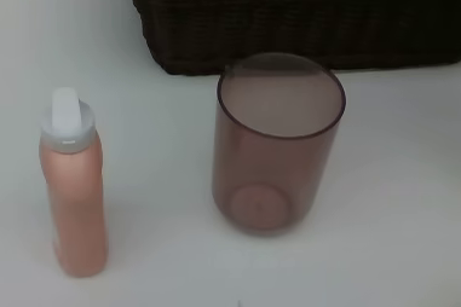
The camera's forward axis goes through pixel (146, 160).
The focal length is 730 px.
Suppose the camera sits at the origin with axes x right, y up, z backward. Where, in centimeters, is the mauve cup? (8.1, 3.4, -43.9)
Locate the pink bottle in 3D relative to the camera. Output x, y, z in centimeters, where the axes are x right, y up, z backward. (-3.8, 0.7, -37.1)
